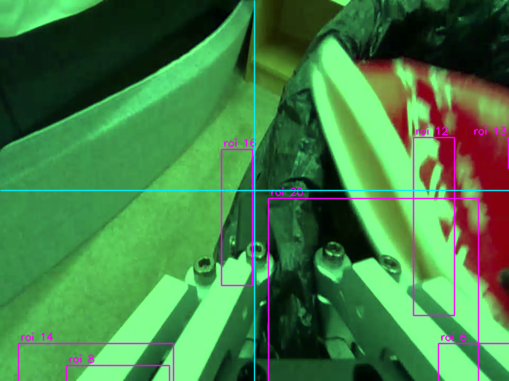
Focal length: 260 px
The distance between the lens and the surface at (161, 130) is 21.2 inches.
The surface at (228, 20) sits 28.6 inches from the camera.
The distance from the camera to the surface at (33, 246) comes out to 15.5 inches.
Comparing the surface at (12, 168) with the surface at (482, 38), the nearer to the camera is the surface at (482, 38).
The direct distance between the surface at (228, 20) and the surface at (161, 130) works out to 13.7 inches.
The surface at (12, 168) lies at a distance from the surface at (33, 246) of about 4.3 inches.
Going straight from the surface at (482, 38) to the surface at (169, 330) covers 8.0 inches.
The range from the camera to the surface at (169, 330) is 2.9 inches.
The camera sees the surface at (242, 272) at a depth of 3.4 inches.
